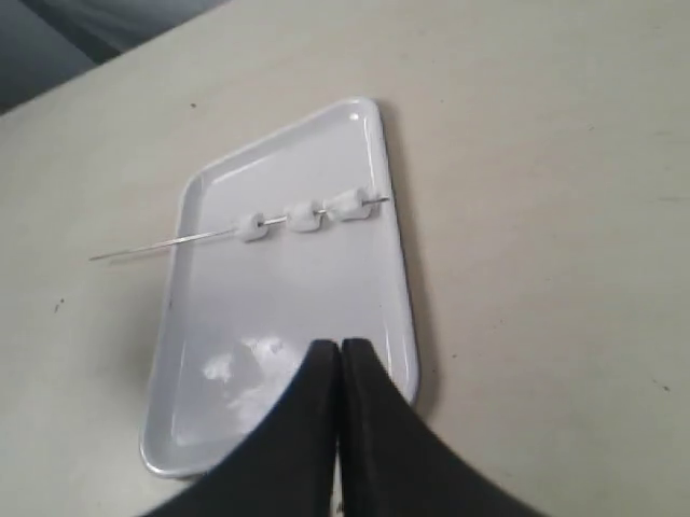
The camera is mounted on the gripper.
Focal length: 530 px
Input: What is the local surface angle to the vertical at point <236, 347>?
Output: About 89°.
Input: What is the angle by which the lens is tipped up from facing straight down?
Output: About 43°.
